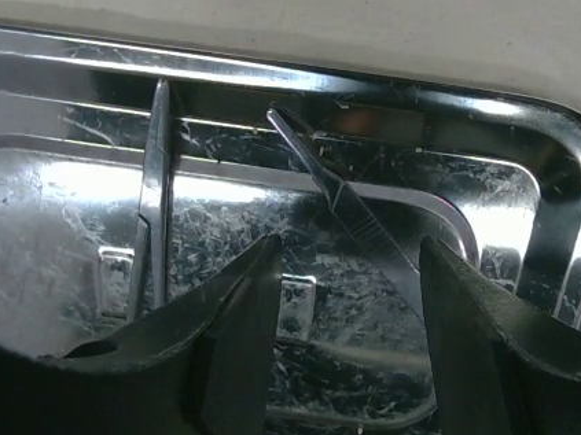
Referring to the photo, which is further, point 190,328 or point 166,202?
point 166,202

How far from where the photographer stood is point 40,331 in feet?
0.664

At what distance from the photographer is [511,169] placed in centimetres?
15.1

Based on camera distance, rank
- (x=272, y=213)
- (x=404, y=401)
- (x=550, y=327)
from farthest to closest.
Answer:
(x=404, y=401)
(x=272, y=213)
(x=550, y=327)

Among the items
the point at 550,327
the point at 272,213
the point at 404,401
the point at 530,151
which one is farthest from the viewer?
the point at 404,401

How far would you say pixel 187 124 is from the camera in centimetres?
16.3

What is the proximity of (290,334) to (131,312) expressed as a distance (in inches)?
2.15

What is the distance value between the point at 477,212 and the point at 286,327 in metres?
0.074

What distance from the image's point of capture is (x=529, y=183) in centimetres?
15.1

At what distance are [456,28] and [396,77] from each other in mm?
21

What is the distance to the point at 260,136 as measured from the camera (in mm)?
161

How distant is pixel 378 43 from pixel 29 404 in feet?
0.414

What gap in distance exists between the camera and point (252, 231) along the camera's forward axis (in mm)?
174

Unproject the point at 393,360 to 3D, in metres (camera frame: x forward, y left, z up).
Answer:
(0.184, -0.035, -0.049)

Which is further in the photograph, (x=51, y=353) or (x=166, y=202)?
(x=51, y=353)

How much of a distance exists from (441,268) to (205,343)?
0.185 ft

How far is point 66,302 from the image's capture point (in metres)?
0.196

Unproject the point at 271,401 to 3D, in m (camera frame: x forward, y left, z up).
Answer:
(0.199, 0.006, -0.066)

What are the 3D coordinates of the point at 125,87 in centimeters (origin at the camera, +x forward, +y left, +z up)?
(16.0, 4.7, 3.8)

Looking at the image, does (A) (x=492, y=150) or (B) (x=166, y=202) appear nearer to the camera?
(A) (x=492, y=150)

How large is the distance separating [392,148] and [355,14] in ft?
0.129

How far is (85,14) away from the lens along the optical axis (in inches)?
6.15

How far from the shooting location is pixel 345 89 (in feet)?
0.487
